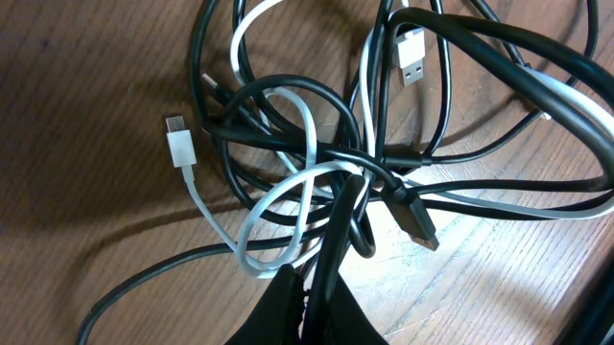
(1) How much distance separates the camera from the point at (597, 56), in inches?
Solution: approx. 7.8 inches
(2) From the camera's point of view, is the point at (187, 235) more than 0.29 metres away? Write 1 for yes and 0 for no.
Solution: 0
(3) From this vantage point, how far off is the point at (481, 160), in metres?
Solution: approx. 0.191 metres
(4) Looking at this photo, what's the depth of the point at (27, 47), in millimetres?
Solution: approx. 128 millimetres
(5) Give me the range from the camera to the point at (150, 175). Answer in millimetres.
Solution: approx. 148 millimetres
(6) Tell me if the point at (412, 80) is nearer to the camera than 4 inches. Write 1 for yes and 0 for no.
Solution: 0
